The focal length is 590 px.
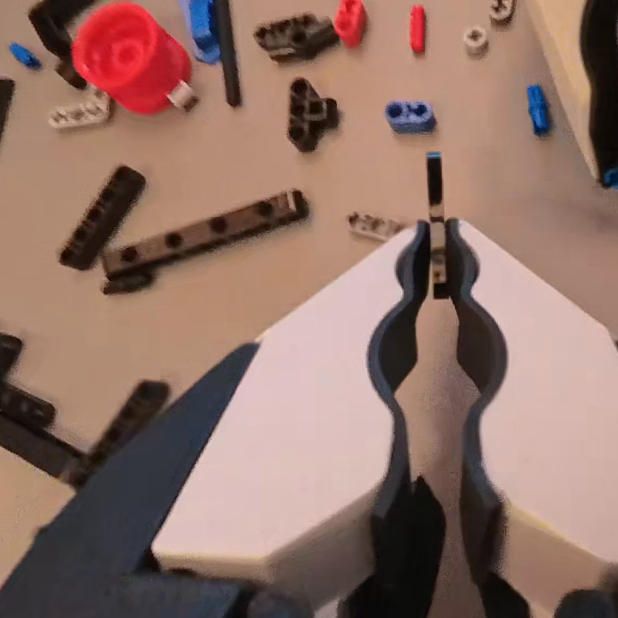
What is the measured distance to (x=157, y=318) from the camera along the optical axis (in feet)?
0.684

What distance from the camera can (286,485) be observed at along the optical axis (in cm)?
7.5

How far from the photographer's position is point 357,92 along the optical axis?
7.66 inches

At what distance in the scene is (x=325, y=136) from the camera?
0.644 ft

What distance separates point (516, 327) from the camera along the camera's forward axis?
93 millimetres

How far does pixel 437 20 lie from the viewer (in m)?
0.188

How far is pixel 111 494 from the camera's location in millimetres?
79

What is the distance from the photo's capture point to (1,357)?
0.221 meters

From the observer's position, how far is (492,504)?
0.067m
